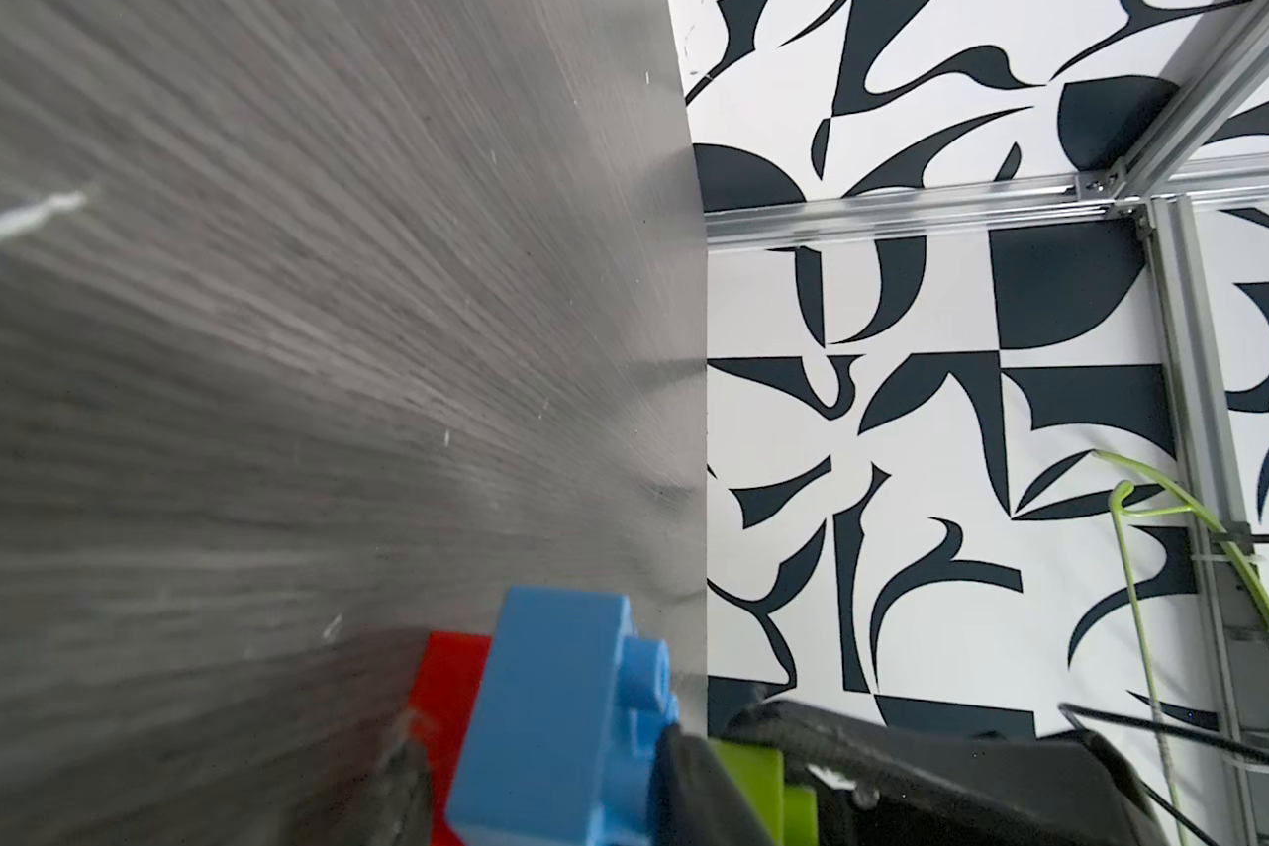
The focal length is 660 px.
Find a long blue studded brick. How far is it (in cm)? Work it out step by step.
Position in the image: (574, 707)
Edge pixels: (460, 762), (648, 780)
Span in pixels = √((648 − 460)² + (780 − 762)²) = 189 px
True span ≈ 2.3 cm
Distance from the camera = focal length × true span / span in pixels = 660 × 2.3 / 189 = 8.0 cm
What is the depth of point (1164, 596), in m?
0.59
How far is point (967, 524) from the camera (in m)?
0.66
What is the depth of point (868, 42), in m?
0.55
